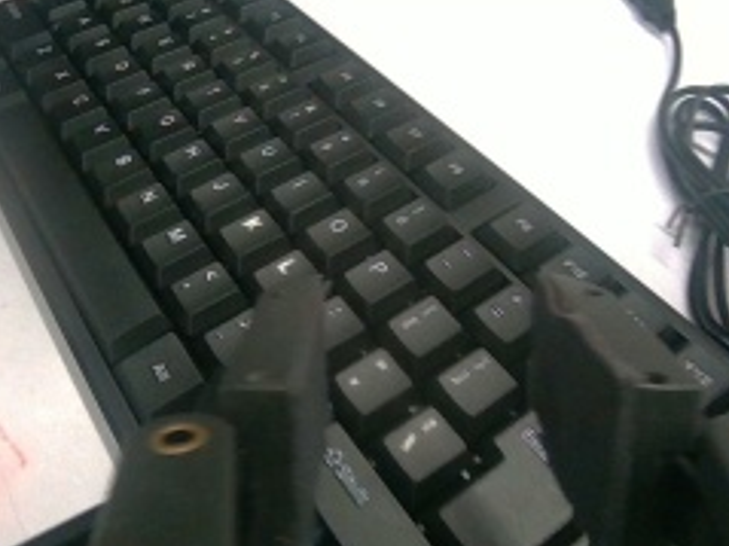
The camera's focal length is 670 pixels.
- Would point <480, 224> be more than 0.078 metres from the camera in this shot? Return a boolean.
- true
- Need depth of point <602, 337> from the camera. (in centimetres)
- 8.2 centimetres
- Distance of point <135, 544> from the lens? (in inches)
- 2.2 inches
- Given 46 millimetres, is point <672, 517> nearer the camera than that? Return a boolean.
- false
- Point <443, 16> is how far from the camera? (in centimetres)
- 28.8 centimetres
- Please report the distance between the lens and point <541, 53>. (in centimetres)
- 27.1 centimetres
